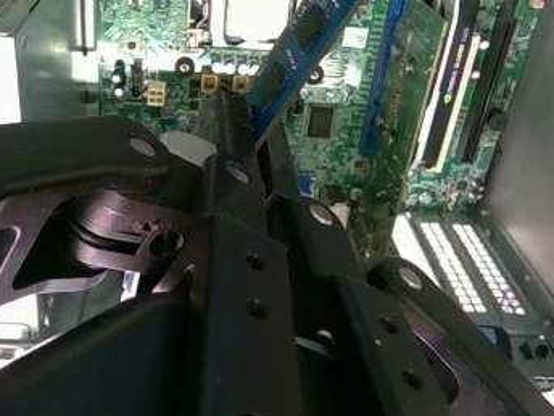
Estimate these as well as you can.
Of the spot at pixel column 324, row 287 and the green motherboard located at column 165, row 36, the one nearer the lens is the spot at pixel column 324, row 287.
